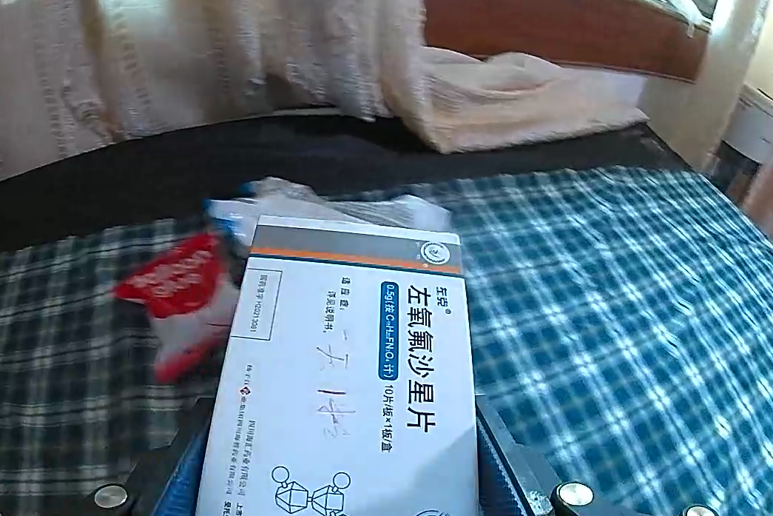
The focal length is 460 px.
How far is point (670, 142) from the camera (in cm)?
55.1
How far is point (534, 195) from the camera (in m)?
0.349
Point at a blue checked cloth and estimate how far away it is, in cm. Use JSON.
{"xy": [603, 299], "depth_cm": 27.1}
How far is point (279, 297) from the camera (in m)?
0.119
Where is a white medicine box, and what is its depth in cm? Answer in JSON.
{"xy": [344, 395], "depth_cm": 10.5}
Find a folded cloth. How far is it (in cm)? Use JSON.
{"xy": [507, 99], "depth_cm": 38.4}
